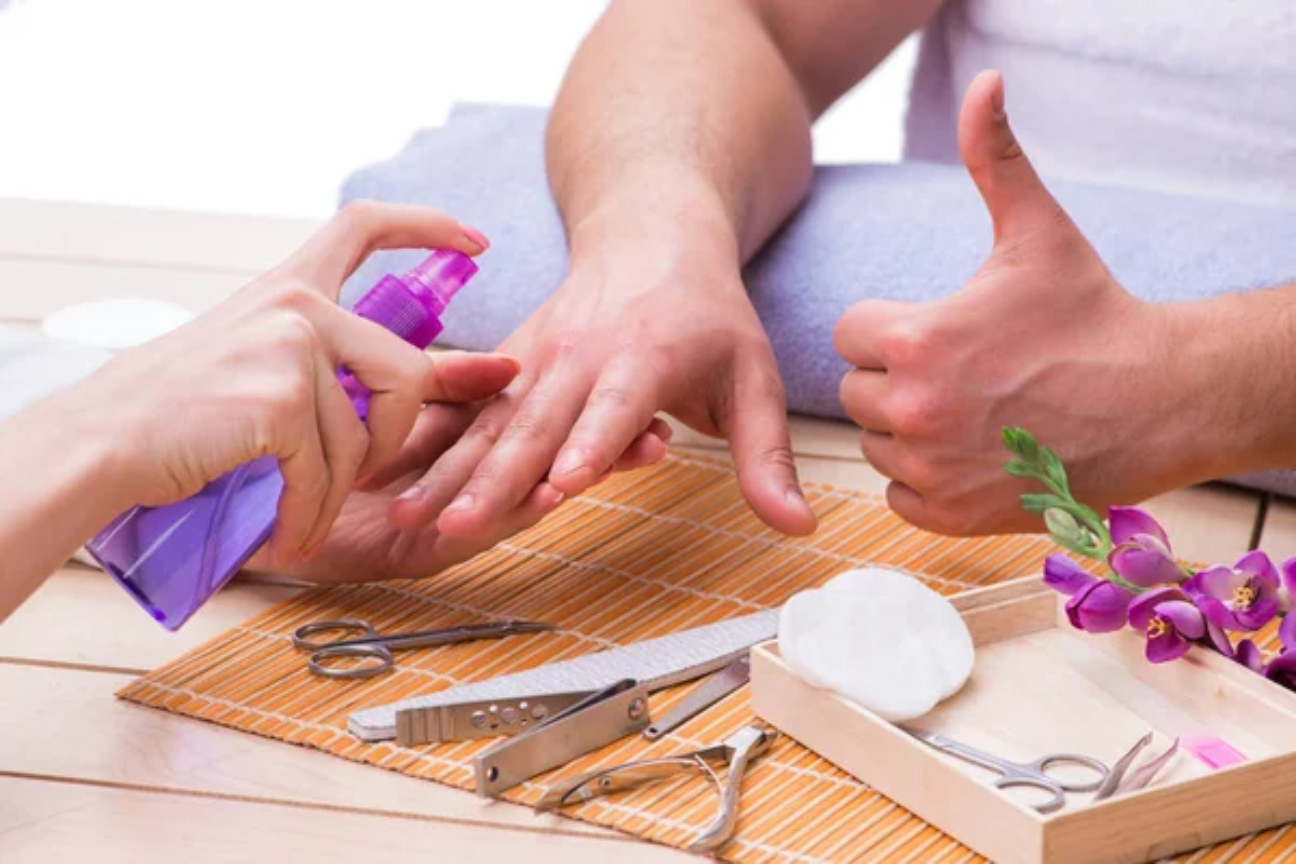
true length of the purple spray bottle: 15.5 cm.
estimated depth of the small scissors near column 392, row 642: 93.7 cm.
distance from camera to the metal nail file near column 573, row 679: 90.4 cm.
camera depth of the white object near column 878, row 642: 87.0 cm.
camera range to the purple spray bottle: 92.5 cm.
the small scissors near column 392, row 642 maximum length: 8.6 cm.
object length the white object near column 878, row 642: 6.0 cm.
